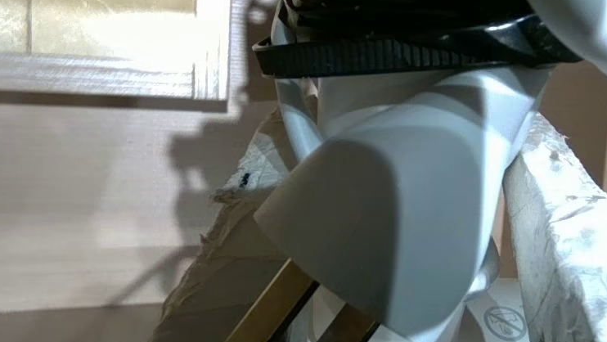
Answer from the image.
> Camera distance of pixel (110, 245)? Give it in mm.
401 millimetres
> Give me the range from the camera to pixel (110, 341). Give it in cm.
37 centimetres
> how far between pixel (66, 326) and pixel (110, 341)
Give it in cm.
4 centimetres
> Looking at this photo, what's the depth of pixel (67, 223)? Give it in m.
0.39 metres
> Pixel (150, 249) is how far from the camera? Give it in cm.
41 centimetres
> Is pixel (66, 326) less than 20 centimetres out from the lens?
no
